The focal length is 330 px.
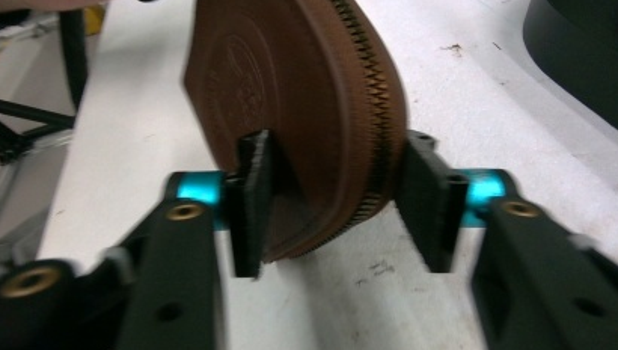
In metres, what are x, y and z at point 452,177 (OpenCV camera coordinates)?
(0.034, 0.001, 0.078)

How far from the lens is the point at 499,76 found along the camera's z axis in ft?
0.577

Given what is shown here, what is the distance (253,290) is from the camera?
0.438ft

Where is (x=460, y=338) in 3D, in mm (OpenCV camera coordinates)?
(50, 54, 108)

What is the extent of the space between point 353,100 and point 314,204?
3.2cm

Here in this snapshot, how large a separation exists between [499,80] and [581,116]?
0.041m

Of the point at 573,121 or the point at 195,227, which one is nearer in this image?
the point at 195,227

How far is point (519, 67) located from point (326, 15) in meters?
0.143

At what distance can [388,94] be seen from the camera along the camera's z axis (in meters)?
0.088

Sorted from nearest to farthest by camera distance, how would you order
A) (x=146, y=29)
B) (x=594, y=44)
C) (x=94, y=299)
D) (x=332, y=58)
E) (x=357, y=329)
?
(x=94, y=299)
(x=332, y=58)
(x=357, y=329)
(x=594, y=44)
(x=146, y=29)

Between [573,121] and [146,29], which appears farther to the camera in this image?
[146,29]

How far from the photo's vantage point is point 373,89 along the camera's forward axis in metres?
0.086

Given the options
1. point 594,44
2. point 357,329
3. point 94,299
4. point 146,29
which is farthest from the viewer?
point 146,29

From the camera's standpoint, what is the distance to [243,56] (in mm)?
106

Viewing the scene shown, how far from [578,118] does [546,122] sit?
1.3 cm

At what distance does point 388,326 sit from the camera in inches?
4.53

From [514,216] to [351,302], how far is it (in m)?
0.071

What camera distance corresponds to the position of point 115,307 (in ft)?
0.197

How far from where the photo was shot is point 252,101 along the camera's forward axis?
10.8 cm

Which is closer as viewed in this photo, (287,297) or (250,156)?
(250,156)

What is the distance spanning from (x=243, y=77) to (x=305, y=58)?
3.1cm

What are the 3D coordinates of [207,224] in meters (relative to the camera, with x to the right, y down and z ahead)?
(-0.021, 0.010, 0.068)

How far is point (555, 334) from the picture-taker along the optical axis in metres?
0.048
